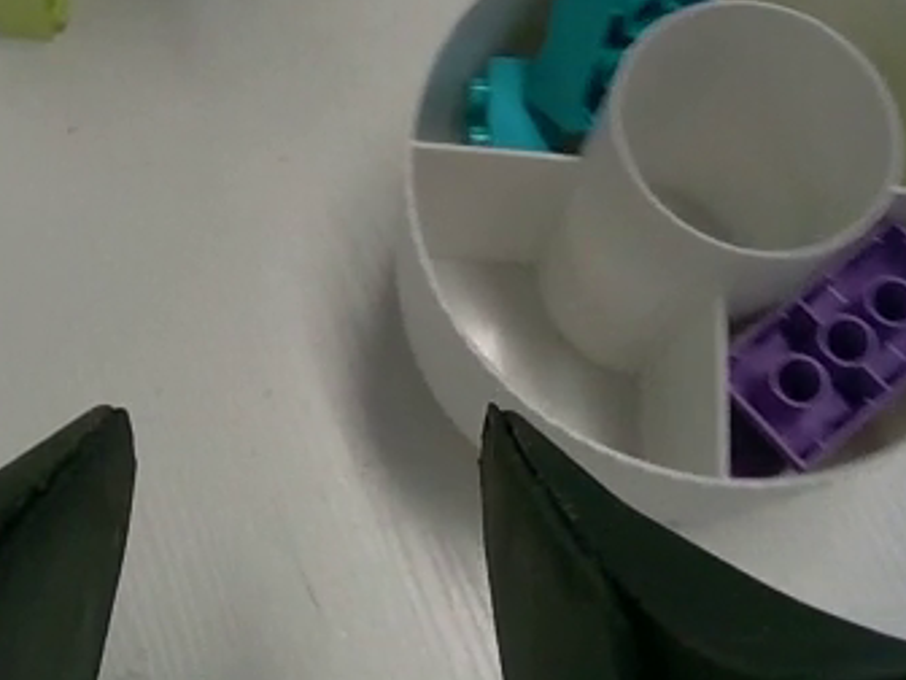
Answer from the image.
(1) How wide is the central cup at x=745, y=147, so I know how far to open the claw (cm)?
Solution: Approximately 5.7cm.
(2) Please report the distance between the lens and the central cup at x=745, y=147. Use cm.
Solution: It's about 25.9cm away.
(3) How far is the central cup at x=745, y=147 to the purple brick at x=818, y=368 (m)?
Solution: Looks like 0.057m.
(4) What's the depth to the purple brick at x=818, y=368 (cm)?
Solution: Close to 24.3cm.
